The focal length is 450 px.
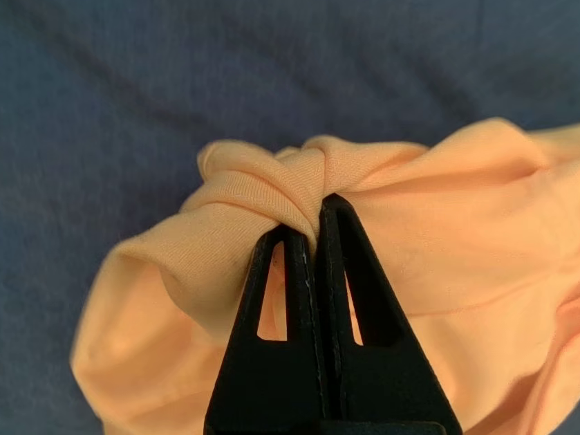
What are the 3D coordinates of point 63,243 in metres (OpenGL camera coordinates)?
(-0.083, -0.010, -0.163)

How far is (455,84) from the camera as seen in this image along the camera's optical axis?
7.54 inches

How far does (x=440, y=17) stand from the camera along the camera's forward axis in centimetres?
18.6

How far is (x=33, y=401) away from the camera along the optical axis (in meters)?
0.167

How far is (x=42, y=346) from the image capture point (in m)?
0.165

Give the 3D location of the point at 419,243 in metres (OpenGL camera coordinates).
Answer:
(0.041, -0.008, -0.144)

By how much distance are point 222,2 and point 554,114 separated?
0.480 feet

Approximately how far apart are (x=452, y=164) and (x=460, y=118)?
0.060m

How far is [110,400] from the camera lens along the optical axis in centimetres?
13.3

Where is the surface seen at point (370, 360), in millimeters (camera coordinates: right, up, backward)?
(14, -25, -78)

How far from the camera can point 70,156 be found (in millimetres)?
160

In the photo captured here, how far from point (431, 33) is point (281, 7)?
63mm

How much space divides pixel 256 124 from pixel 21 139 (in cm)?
8.5

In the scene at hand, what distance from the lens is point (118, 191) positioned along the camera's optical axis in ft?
0.545

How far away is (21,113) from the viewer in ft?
0.510

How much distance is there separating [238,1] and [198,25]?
0.017 metres

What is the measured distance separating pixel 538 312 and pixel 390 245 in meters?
0.061

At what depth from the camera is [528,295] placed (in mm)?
156
